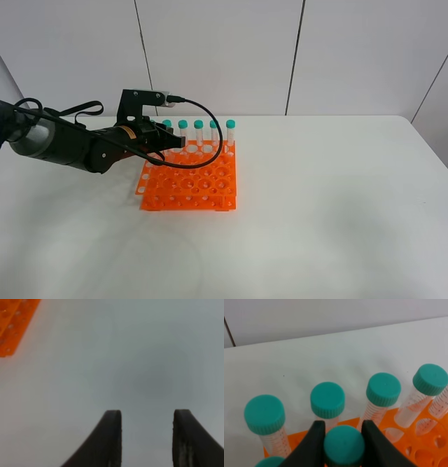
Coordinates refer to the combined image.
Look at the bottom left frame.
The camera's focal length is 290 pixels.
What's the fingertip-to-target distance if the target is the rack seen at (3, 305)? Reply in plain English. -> The gap from the gripper tips to the rack seen at (3, 305) is around 15.9 inches.
